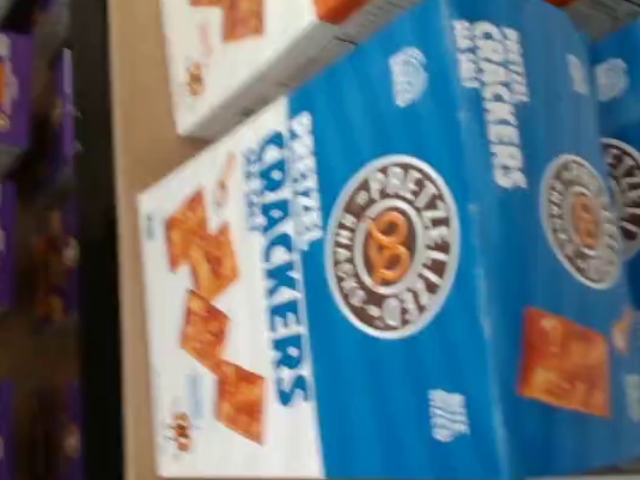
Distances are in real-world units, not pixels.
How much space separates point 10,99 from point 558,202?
751mm

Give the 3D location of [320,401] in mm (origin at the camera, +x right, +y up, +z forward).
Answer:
(0, -55, 244)

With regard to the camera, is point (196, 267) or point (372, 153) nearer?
point (372, 153)

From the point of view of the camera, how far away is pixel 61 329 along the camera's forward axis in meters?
0.983

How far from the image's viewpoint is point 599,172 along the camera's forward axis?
0.754 ft

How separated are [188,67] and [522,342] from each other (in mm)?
258

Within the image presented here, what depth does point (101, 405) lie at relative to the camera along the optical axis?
0.378 meters

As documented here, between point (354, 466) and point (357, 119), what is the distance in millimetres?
112

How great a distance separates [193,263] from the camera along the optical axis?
0.320 metres

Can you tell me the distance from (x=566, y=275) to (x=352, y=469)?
0.296 ft

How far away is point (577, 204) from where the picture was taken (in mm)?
217

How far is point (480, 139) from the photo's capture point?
0.203 meters

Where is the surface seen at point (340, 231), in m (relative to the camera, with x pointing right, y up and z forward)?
(0.007, 0.003, 0.242)

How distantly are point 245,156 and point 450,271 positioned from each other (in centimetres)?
11.9

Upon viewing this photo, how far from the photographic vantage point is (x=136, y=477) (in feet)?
1.111

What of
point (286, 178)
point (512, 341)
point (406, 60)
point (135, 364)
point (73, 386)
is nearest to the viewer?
point (512, 341)

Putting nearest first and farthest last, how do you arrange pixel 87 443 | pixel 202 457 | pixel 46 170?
pixel 202 457 → pixel 87 443 → pixel 46 170

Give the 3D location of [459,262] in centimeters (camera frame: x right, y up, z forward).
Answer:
(3.9, -0.6, 20.0)

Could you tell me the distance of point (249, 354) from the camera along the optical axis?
0.280 m

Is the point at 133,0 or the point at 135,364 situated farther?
the point at 133,0

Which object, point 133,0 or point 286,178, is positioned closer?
point 286,178

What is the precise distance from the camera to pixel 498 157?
204mm

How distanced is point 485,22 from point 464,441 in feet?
0.394
